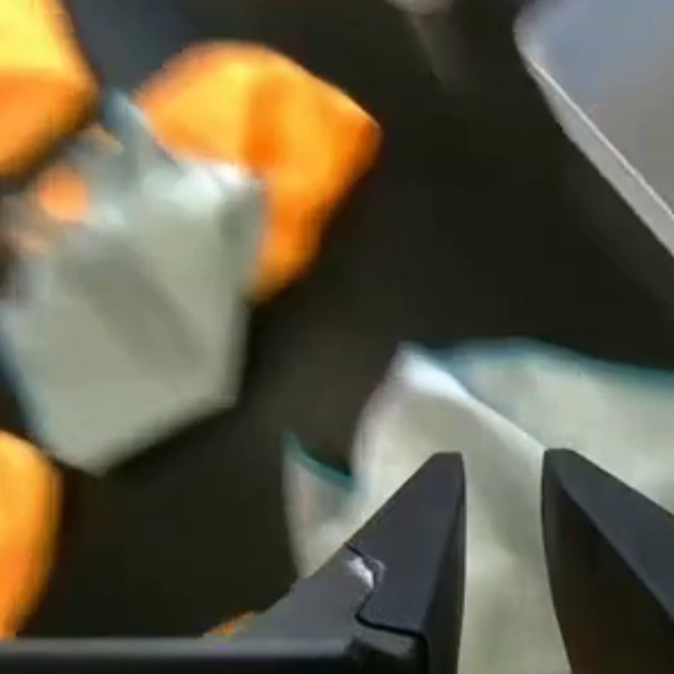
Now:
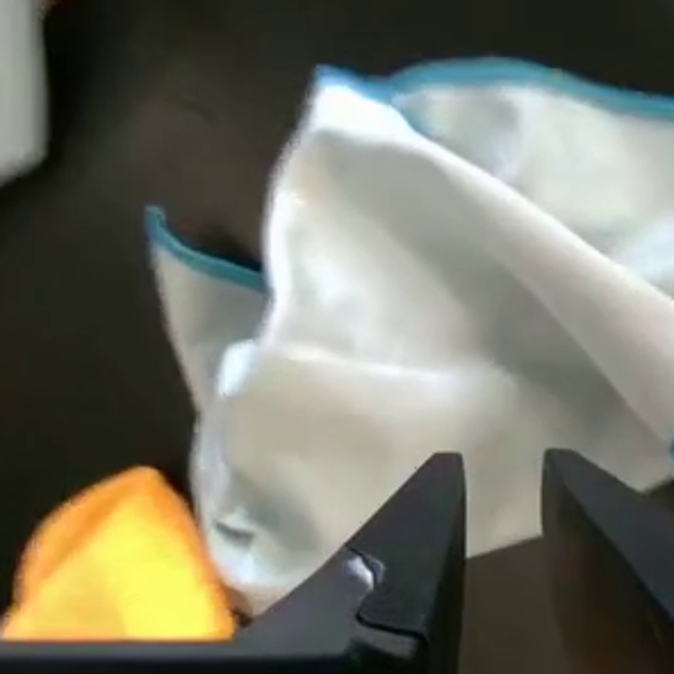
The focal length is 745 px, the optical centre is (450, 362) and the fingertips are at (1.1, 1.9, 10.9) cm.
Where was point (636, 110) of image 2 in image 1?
[613, 375]
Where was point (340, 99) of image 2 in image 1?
[414, 363]
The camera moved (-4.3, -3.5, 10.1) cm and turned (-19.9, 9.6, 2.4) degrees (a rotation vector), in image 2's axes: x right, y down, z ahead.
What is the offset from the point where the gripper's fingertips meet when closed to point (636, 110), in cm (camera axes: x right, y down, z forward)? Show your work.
Match in image 1: (613, 375)
Lens distortion: small
Corrected for the turn = (613, 375) rotated by (19.9, -9.6, -2.4) degrees = (485, 105)
Parallax in x = 485 - 636 = -151 px
Pixels from centre = 485 - 450 = 35 px
Depth = (focal length * move right - pixels from centre * move ahead) / parallax = (745 * (-4.3) - 35 * 10.1) / (-151) = (-3203.5 - 353.5) / (-151) = -3557 / (-151) = 23.6 cm
Right of the camera = (x - centre x) * depth / focal length = (636 - 450) * 23.6 / 745 = 5.9 cm
Down from the camera = (y - centre y) * depth / focal length = (110 - 362) * 23.6 / 745 = -8.0 cm
From the fingertips = (right, down, depth) - fingertips = (5.9, -8.0, 23.6) - (1.1, 1.9, 10.9) = (4.8, -9.9, 12.7) cm
Between the fingers? no
